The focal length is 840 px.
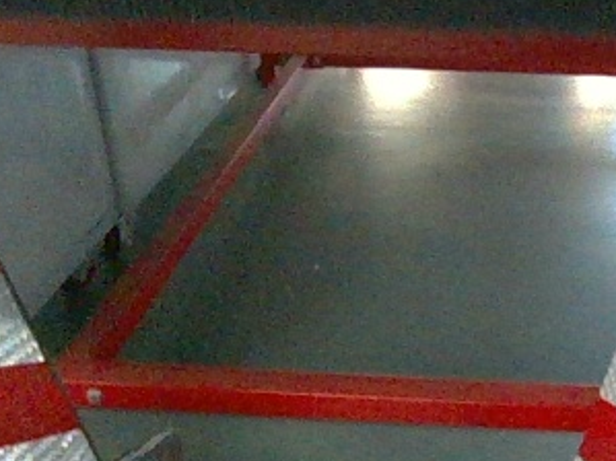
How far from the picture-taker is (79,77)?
1.27 metres

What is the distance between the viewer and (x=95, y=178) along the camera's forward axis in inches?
52.60

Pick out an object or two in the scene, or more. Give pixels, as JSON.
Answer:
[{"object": "grey floor", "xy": [456, 237]}]

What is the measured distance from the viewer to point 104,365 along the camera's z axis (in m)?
0.99

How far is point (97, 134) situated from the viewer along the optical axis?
133.9 centimetres

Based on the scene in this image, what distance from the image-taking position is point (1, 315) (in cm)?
58.8

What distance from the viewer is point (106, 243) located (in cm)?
143.0

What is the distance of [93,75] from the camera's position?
51.78 inches
